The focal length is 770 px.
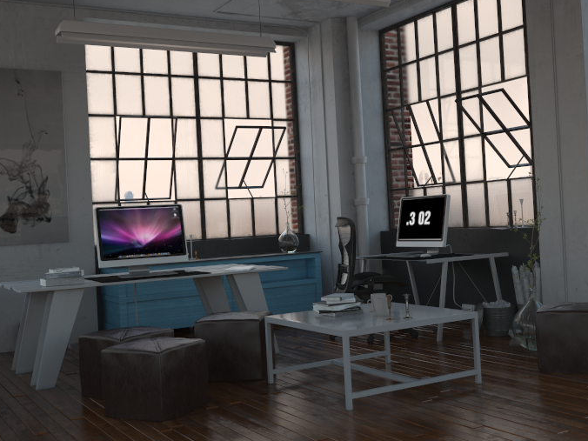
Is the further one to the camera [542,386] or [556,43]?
[556,43]

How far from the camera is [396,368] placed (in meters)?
5.39

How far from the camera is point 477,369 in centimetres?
478

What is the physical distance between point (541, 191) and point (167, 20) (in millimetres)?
4189

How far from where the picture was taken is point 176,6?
7.68 m

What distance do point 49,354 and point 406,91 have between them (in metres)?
4.75

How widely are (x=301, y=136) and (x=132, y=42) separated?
10.5ft

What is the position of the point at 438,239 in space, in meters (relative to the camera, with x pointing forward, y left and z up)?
(6.87, -1.30, -0.17)

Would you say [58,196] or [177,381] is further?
[58,196]

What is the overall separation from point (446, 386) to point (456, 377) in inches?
4.2

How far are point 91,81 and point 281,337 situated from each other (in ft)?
10.8

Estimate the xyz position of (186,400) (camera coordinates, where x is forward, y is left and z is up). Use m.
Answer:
(4.45, 0.61, -1.03)

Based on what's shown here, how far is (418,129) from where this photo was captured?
8.09m

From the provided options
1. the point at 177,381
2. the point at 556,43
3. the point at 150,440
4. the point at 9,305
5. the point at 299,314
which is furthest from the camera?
the point at 9,305

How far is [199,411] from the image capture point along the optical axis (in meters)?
4.47

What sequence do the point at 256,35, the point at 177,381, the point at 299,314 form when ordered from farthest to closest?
the point at 256,35 > the point at 299,314 > the point at 177,381

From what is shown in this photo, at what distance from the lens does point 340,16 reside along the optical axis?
8367mm

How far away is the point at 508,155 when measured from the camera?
736cm

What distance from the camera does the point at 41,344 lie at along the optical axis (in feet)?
18.3

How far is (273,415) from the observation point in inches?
170

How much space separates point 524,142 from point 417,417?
12.3 ft

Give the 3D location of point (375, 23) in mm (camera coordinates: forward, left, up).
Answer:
(8370, -890, 2151)
